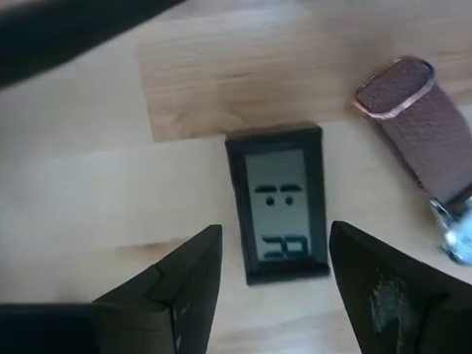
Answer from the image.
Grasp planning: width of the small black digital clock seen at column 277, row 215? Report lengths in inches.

1.3 in

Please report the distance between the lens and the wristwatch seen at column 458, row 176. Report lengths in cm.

11.7 cm

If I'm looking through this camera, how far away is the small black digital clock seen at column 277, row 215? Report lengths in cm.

12.4 cm

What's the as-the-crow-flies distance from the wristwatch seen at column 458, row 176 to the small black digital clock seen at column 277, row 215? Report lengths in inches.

2.7 in

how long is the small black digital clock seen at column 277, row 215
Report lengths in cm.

6.2 cm

